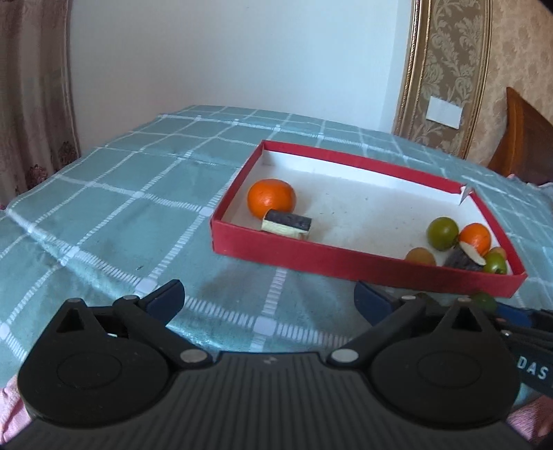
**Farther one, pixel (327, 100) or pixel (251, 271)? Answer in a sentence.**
Of the pair pixel (327, 100) and pixel (251, 271), the one farther out is pixel (327, 100).

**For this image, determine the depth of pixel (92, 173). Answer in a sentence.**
From where the picture was taken, pixel (92, 173) is about 300 millimeters away.

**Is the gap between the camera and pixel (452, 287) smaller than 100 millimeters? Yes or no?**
No.

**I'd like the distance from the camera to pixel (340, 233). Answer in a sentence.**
The depth at pixel (340, 233) is 237 millimeters.

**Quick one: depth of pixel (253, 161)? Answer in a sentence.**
Pixel (253, 161) lies at roughly 289 millimeters from the camera.

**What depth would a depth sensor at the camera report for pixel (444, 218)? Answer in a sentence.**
The estimated depth of pixel (444, 218) from the camera is 222 millimeters.

